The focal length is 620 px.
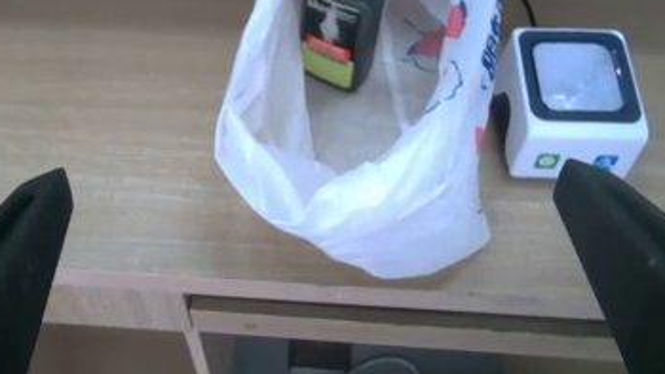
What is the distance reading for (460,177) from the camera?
1.371ft

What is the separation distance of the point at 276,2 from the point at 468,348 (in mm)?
337

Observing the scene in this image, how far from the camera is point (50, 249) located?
0.12m

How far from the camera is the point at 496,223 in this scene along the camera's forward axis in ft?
1.62

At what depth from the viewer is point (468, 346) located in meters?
0.57

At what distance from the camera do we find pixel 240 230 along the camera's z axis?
46.6 cm

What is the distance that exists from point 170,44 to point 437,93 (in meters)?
0.27

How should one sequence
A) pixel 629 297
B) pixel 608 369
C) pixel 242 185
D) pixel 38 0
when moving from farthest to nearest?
pixel 608 369 > pixel 38 0 > pixel 242 185 > pixel 629 297

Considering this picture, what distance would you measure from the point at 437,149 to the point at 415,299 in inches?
4.47

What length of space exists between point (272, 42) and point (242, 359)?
76.1 cm

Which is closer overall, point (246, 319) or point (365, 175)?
point (365, 175)

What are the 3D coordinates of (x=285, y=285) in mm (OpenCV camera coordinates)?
(-35, 70, 445)

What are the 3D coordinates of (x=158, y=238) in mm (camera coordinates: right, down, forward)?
(-129, 38, 453)

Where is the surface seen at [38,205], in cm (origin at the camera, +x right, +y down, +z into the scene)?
(-5.4, 0.3, 11.0)

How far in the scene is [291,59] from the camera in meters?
0.49

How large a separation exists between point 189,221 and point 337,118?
0.15 m

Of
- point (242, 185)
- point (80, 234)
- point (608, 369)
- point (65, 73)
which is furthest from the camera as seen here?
point (608, 369)

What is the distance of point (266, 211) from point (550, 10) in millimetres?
410

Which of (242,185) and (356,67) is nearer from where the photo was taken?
(242,185)

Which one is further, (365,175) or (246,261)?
(246,261)

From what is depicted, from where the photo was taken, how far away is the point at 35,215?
0.11m

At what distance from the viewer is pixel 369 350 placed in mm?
1137

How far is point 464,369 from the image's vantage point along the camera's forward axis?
113.1cm
